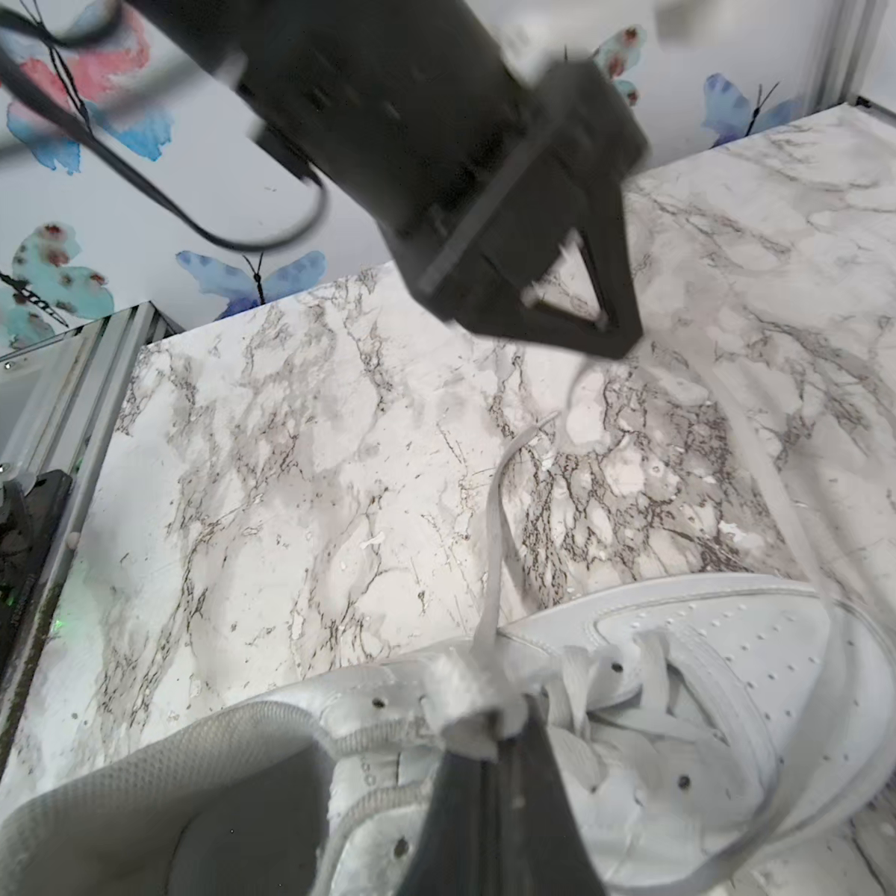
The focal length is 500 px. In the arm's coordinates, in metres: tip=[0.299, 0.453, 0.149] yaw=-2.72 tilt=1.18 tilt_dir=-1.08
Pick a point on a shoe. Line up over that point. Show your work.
Shoe: at (720, 688)
Going straight down, the gripper lands at: (548, 822)
Error right in the image ≈ 0.062 m
Error up in the image ≈ 0.025 m
Image right, in the arm's axes = (cos(yaw), sin(yaw)) = (cos(-2.72), sin(-2.72)) = (-0.912, -0.409)
Image up, in the arm's axes = (-sin(yaw), cos(yaw)) = (0.409, -0.912)
Move = error right × image right + error up × image up = 0.062 × (-0.912, -0.409) + 0.025 × (0.409, -0.912) = (-0.046, -0.048) m
New position = tip + move = (0.299, 0.453) + (-0.046, -0.048) = (0.253, 0.405) m
Length of the move = √((-0.046)² + (-0.048)²) = 0.066 m
Lined up already (within 0.02 m)? 0.066 ≥ 0.02, so no
